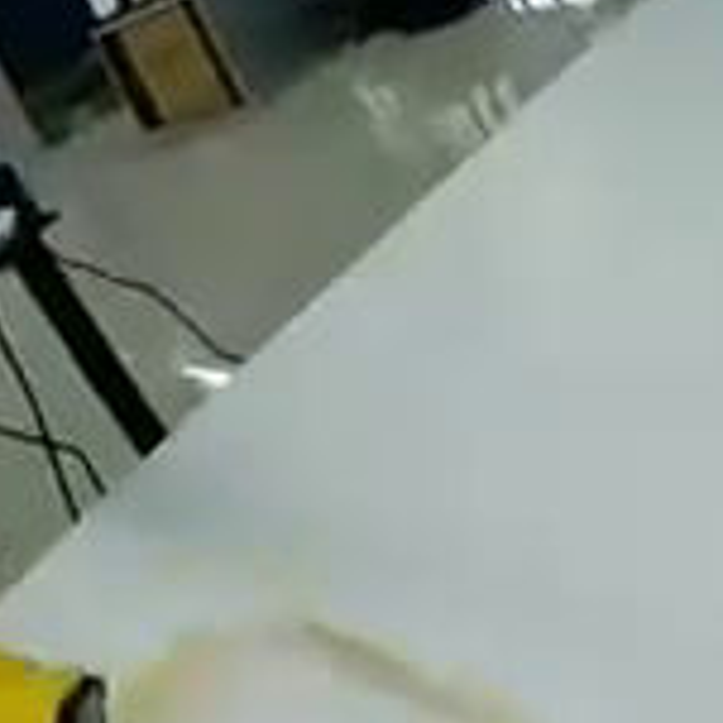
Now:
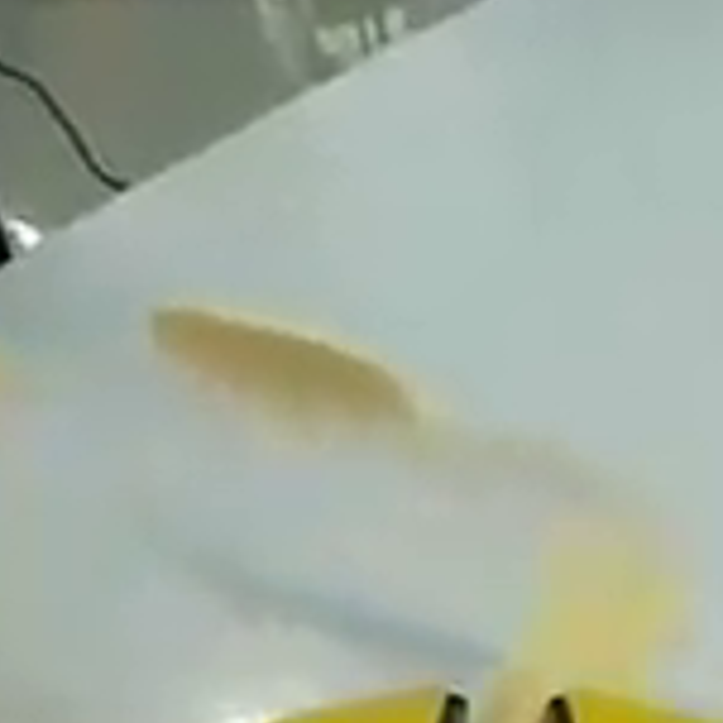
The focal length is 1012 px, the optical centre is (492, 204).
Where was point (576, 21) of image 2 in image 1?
[599, 119]
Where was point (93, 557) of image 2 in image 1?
[242, 671]
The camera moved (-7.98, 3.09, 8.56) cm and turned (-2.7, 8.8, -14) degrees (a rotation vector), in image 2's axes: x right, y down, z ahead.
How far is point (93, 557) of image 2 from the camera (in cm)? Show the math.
Same point in image 1: (242, 671)
Lens distortion: too large to triangulate
Depth ≈ 27.3 cm
